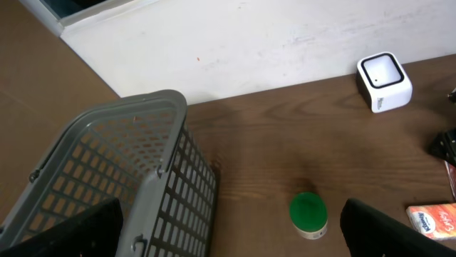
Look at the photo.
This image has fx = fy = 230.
Horizontal move in the image needed to bring the green-lidded jar at (308, 207) to the grey basket at (124, 154): left.
Toward the green-lidded jar at (308, 207), the grey basket at (124, 154) must move in the image in this vertical direction: down.
